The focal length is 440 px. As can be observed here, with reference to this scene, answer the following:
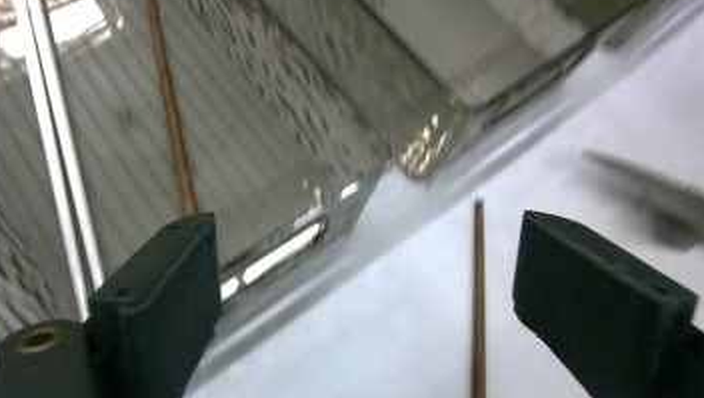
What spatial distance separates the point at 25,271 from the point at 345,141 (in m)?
0.155

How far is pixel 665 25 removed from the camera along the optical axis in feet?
1.175

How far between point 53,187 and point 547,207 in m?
0.284

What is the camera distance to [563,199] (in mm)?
277

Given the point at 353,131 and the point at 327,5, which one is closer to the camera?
the point at 353,131

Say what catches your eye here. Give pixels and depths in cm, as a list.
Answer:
- brown chopstick [165, 89]: 25.6 cm

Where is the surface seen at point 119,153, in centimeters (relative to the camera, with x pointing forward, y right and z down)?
(23.7, -13.0, -2.6)

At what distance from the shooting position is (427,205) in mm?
259

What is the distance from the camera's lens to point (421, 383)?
21.9 centimetres

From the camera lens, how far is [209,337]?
89mm

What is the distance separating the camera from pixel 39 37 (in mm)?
251

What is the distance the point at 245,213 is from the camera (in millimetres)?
236

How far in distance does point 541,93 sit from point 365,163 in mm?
140

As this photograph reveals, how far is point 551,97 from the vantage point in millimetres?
309

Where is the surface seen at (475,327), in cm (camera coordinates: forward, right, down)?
(23.5, 6.6, 6.9)

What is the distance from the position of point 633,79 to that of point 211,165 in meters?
0.308

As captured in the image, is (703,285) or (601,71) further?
(601,71)
